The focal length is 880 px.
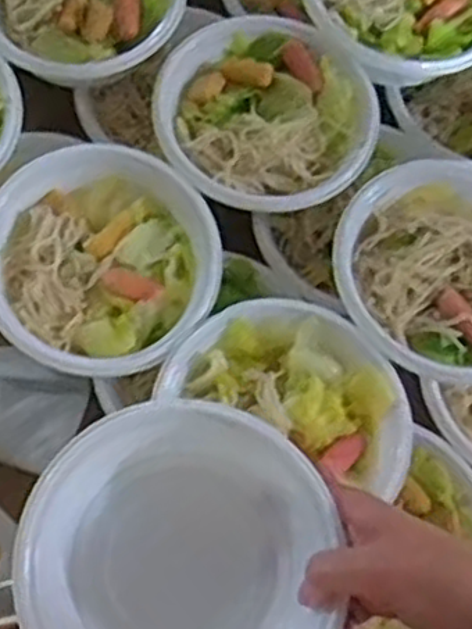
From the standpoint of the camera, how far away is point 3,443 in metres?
0.671

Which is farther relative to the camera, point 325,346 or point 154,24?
point 154,24

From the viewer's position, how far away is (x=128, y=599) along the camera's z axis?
49.1 cm

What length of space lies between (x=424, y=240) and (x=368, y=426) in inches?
5.55

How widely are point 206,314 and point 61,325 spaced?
101 mm

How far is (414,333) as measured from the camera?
0.631m

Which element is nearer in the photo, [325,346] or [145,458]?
[145,458]

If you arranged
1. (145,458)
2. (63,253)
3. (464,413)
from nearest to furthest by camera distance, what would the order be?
(145,458) → (63,253) → (464,413)

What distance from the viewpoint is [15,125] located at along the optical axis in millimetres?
642

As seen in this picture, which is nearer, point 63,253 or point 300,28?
point 63,253

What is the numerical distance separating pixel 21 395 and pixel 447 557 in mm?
366

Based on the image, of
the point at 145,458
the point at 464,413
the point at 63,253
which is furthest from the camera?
the point at 464,413

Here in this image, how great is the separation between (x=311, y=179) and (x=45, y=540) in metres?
0.334

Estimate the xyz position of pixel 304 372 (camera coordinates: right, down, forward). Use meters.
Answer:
(0.046, 0.039, 0.606)

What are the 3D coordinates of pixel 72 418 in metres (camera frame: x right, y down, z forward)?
(-0.127, 0.081, 0.683)

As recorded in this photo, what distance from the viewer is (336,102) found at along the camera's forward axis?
67.2 cm

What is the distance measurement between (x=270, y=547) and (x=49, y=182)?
0.297 metres

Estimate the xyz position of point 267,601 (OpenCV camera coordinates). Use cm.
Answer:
(1.7, 15.8, 49.8)

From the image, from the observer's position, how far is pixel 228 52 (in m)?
0.692

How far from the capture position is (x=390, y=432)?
60.6 cm

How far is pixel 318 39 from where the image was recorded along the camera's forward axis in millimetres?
683

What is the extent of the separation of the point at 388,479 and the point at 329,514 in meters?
0.147

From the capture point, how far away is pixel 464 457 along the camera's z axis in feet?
2.152
